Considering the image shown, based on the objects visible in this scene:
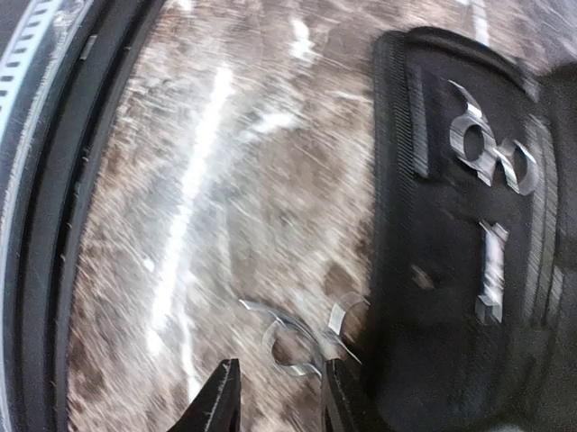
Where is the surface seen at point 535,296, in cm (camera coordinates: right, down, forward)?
(14.1, 4.4, 12.6)

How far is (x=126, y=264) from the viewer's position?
13.8cm

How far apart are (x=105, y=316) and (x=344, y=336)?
121 mm

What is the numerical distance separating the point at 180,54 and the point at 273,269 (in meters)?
0.119

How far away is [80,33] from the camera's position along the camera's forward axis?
14.0cm

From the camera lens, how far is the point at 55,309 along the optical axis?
0.449 ft

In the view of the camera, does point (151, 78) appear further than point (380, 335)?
Yes

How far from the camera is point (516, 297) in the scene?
0.415 feet

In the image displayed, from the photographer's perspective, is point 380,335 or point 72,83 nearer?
point 380,335

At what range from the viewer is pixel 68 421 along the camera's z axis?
13.4 centimetres

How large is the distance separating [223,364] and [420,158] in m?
0.112

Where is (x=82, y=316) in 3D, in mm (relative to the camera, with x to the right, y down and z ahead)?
(-106, 53, 137)

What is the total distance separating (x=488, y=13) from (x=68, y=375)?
1.139 feet

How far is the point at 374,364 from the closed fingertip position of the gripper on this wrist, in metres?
0.051

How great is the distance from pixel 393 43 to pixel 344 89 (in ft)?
0.110

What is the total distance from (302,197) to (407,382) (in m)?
0.102

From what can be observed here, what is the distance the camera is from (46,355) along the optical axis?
0.136 meters

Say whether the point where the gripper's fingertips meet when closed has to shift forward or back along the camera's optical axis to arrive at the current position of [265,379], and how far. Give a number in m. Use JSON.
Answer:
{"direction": "forward", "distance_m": 0.042}

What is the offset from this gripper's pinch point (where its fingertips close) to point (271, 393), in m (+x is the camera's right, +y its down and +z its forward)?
(-0.005, 0.035, 0.042)

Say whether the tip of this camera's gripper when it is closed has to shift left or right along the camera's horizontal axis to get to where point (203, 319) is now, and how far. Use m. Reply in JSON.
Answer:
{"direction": "left", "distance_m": 0.037}

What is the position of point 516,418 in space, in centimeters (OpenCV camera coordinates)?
(14.5, 12.4, 12.3)

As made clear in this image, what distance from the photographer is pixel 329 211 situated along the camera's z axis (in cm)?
13.8

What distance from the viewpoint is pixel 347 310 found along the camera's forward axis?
13.6cm

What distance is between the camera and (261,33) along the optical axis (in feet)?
0.462
